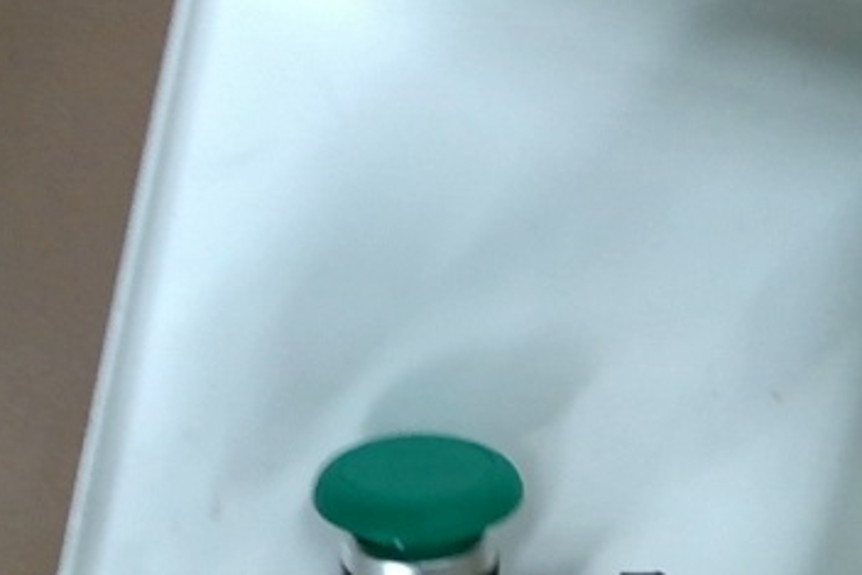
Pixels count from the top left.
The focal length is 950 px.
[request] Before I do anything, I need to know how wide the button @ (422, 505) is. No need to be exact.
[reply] Side to side, the width of the button @ (422, 505) is about 4cm.
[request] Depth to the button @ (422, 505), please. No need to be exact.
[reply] Seen from the camera, the button @ (422, 505) lies at a depth of 17cm.
